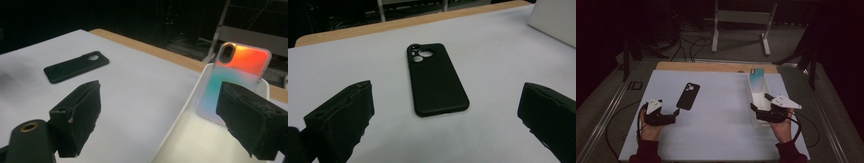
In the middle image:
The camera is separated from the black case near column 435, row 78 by 23.6 cm.
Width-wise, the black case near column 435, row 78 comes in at 7.5 cm.
